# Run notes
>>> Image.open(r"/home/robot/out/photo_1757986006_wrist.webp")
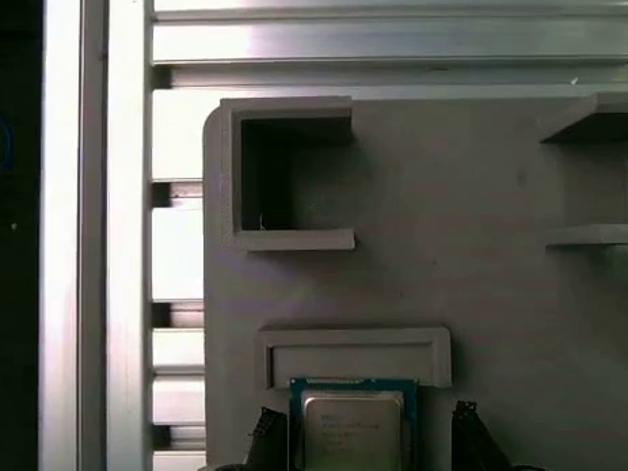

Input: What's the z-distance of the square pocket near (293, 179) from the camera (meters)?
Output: 0.172 m
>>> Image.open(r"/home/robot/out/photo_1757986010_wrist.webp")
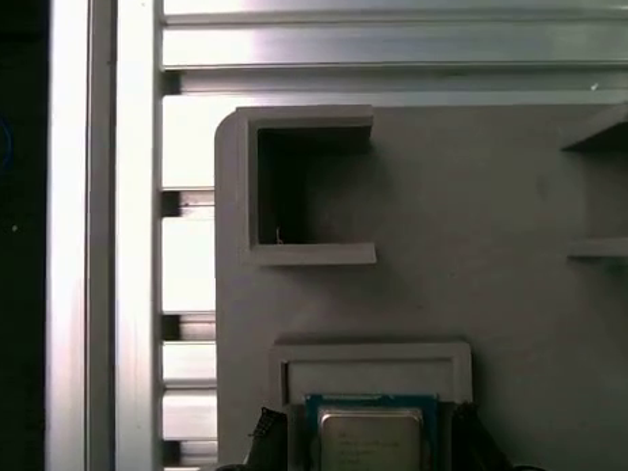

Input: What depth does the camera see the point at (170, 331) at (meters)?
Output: 0.178 m
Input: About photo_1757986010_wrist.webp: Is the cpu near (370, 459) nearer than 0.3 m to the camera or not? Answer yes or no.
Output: yes
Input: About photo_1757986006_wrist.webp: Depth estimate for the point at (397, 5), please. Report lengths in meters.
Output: 0.178 m
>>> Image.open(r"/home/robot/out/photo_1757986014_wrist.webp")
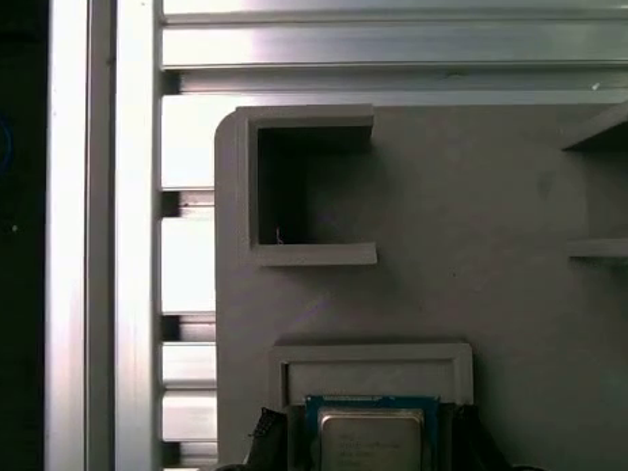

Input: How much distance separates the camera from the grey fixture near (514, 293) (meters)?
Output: 0.162 m
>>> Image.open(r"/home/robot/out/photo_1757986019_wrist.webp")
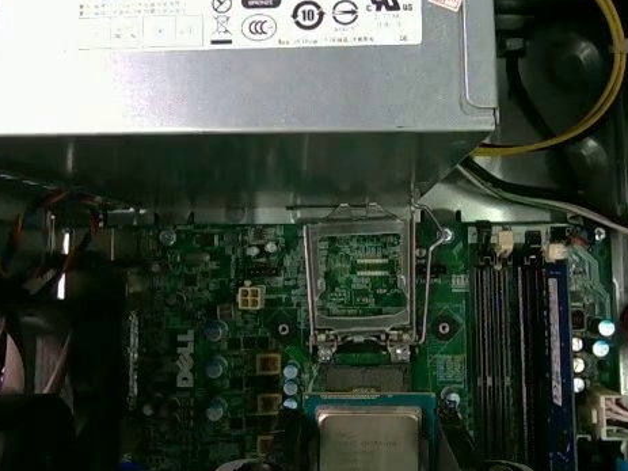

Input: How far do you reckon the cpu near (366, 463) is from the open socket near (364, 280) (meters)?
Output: 0.113 m
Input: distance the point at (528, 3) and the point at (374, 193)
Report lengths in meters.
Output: 0.134 m
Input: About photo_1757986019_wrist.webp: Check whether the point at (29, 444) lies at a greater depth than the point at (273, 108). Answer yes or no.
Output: yes
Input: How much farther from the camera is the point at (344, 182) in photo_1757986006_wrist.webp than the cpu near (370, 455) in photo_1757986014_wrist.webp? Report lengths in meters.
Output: 0.023 m
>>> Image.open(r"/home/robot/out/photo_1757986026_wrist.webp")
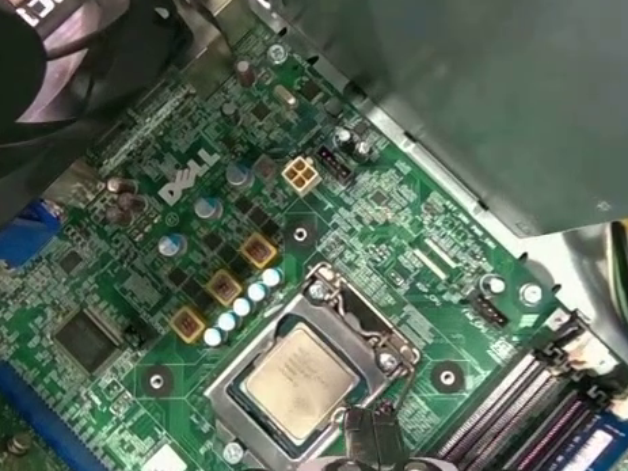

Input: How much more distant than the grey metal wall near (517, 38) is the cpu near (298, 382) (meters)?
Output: 0.089 m
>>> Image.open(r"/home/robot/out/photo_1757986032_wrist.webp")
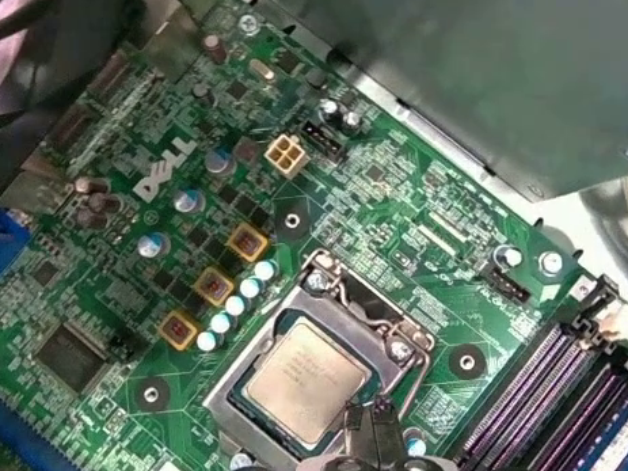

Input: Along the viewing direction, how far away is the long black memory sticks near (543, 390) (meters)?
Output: 0.172 m
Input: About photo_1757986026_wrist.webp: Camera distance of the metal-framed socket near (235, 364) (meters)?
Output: 0.197 m
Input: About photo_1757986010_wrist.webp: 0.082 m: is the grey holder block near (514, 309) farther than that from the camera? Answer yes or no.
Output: yes
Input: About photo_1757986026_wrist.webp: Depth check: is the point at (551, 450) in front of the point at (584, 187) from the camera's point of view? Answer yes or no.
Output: no
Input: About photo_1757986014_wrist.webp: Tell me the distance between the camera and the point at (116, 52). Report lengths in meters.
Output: 0.179 m
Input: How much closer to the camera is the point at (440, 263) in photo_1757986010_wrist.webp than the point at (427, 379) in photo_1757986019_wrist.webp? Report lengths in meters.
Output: 0.086 m
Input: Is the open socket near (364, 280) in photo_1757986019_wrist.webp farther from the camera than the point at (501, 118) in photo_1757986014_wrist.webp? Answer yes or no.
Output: yes
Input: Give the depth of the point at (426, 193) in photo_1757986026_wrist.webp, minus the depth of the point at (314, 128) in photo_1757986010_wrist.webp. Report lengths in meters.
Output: 0.071 m
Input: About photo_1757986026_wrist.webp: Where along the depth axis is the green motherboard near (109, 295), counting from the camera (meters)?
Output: 0.205 m
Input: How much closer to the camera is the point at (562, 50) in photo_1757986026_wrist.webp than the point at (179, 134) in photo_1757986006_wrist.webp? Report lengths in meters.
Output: 0.085 m
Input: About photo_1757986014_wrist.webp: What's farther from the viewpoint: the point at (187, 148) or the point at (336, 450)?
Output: the point at (187, 148)
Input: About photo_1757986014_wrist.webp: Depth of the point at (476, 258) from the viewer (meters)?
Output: 0.163 m
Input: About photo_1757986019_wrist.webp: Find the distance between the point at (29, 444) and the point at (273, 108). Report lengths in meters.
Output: 0.117 m
